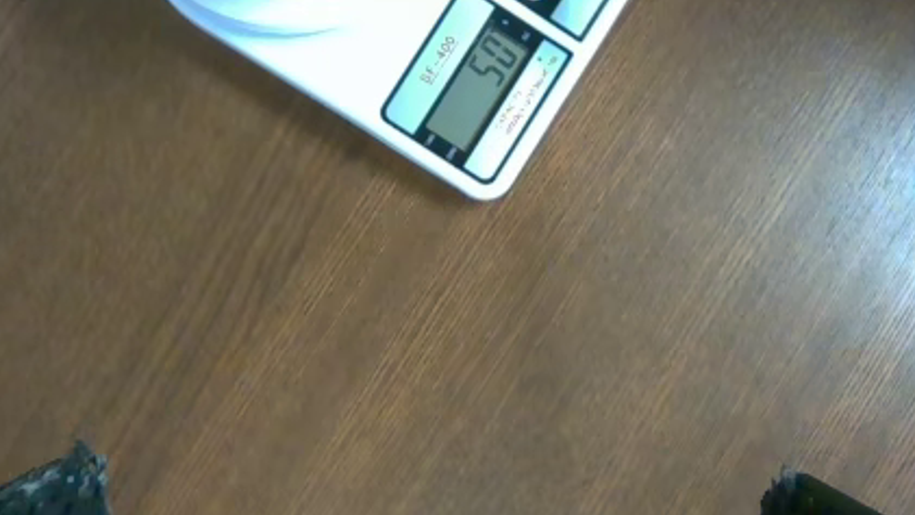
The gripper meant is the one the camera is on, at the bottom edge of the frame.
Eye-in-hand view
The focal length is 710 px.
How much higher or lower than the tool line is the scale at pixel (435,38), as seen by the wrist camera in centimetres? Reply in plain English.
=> Viewed through the wrist-mounted camera, the scale is displaced vertically from the gripper's boresight by 2.4 cm up.
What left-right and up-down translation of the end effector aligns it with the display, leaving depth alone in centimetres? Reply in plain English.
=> In the plane normal to the approach direction, the tool must move to align with the display by 2.1 cm right and 1.5 cm up.
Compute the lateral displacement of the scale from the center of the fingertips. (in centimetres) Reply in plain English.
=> The lateral offset of the scale from the gripper fingertips is 0.3 cm left.
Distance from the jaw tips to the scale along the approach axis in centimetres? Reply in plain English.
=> Along the tool axis, the scale sits beyond the tool tip by 23.3 cm.
